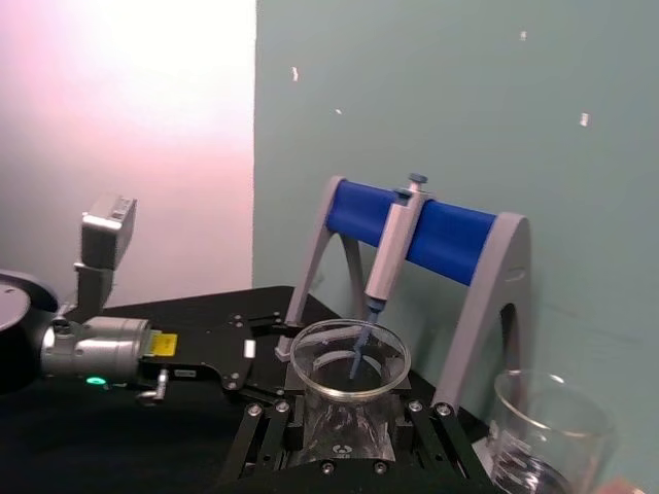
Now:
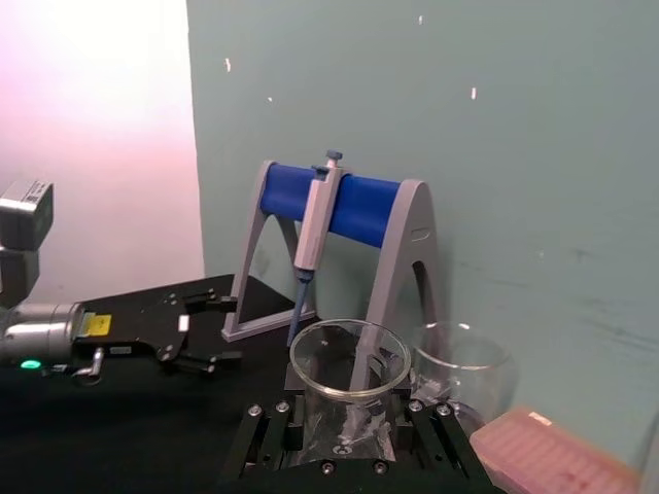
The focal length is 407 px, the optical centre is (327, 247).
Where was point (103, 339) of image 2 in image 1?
[169, 360]
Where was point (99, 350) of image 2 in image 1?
[164, 372]
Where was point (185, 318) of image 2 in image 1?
[251, 343]
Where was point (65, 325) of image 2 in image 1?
[132, 343]
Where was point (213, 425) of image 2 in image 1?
hidden
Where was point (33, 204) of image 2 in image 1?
[118, 222]
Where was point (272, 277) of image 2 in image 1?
[324, 292]
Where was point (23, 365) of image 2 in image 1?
[88, 381]
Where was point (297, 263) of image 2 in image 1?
[369, 291]
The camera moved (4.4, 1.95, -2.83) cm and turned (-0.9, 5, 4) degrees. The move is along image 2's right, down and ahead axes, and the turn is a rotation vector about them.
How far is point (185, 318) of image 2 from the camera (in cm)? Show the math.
Match in image 1: (251, 343)
Lens distortion: small
Corrected for the turn = (251, 343) rotated by (0.9, -5, -4) degrees = (221, 344)
Shift in x = 221 - 185 = 36 px
Pixels from centre = 221 - 327 = -106 px
Depth = (focal length * move right - pixels from centre * move ahead) / shift = (407 * 4.4 - (-106) * (-2.83)) / 36 = (1790.8 - 299.98) / 36 = 1490.82 / 36 = 41.4 cm
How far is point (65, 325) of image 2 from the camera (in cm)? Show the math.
Match in image 1: (132, 343)
Lens distortion: small
Corrected for the turn = (132, 343) rotated by (0.9, -5, -4) degrees = (95, 356)
Shift in y = 356 - 325 = 31 px
Pixels from centre = 356 - 247 = 109 px
Depth = (focal length * move down - pixels from centre * move ahead) / shift = (407 * 1.95 - 109 * (-2.83)) / 31 = (793.65 - (-308.47)) / 31 = 1102.12 / 31 = 35.6 cm
